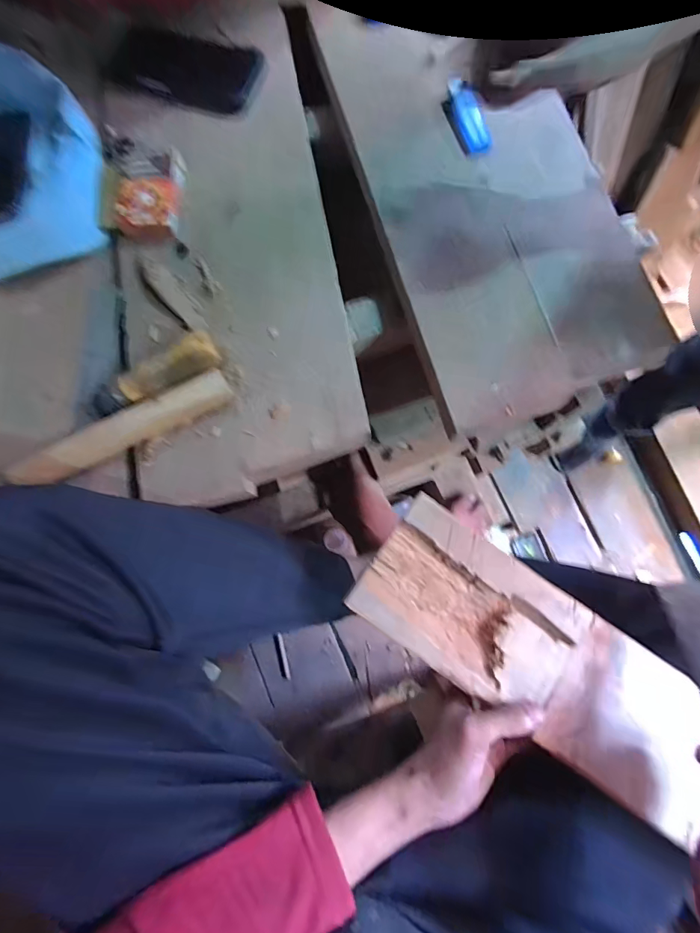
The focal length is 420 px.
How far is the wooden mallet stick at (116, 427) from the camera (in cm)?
37.6
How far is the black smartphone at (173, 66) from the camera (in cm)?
45.9
